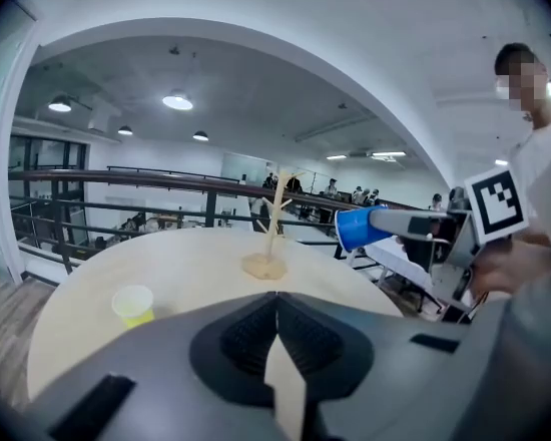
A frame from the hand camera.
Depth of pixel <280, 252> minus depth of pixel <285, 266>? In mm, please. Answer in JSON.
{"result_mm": 120}
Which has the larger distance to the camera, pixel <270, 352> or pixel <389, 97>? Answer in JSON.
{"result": "pixel <389, 97>"}
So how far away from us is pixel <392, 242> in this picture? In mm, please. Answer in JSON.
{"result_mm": 1215}
